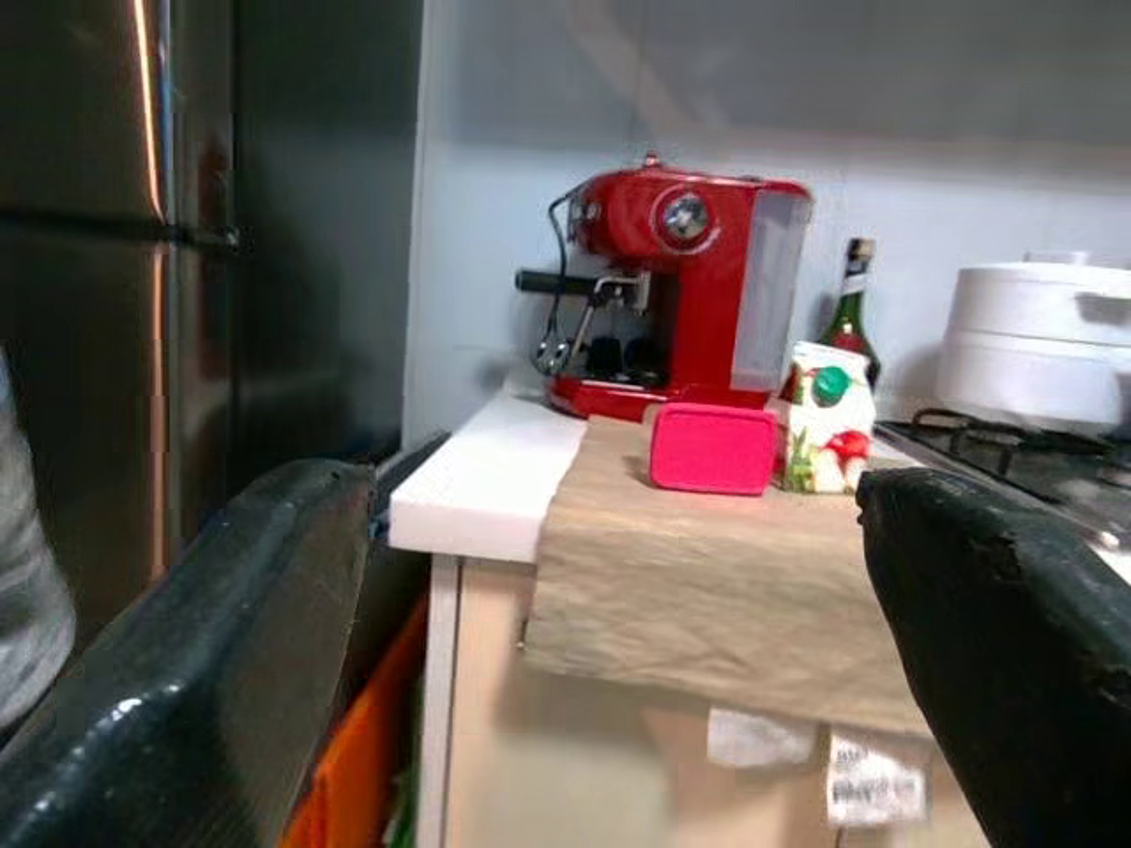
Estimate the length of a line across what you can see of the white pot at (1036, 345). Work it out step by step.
Actual span ≈ 16.5 cm
Edge pixels: (1029, 425), (1045, 263)
Span in pixels = √((1045 − 1029)² + (425 − 263)²) = 163 px
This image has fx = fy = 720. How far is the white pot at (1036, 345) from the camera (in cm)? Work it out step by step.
Distance from the camera = focal length × actual span / span in pixels = 720 × 16.5 / 163 = 72.9 cm
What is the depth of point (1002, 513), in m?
0.077
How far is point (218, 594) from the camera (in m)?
0.061
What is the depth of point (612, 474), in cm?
55.7
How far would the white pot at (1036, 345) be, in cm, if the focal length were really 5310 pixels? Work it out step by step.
Distance from the camera = focal length × actual span / span in pixels = 5310 × 16.5 / 163 = 537.5 cm
